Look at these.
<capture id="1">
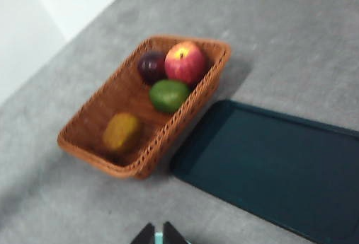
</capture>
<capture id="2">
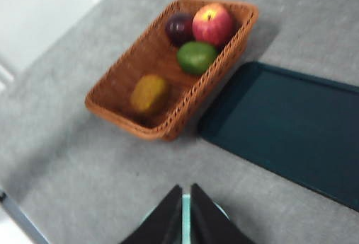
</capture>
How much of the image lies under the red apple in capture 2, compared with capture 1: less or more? more
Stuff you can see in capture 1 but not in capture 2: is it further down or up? up
